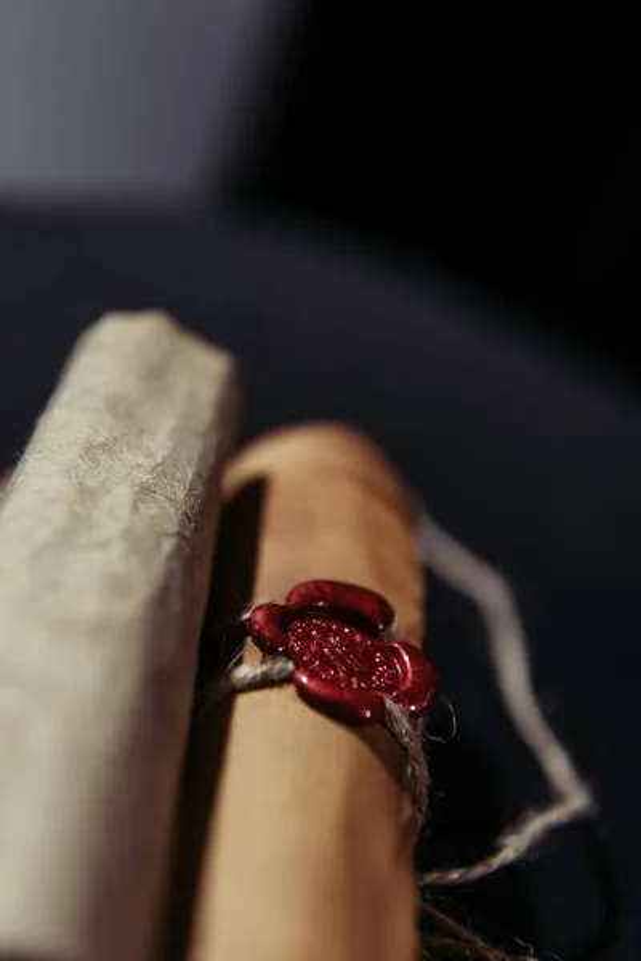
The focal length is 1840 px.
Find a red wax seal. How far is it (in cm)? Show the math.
Position in the image: (345, 652)
Edge pixels: (262, 604), (428, 705)
Size in the image = sqrt((428 - 262)**2 + (705 - 604)**2) = 194 px
Physical size ~ 2.8 cm
Distance from the camera = focal length * physical size / size in the image = 1840 * 2.8 / 194 = 26.6 cm
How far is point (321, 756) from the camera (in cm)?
25.0
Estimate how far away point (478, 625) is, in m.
0.354
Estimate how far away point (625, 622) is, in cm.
36.1
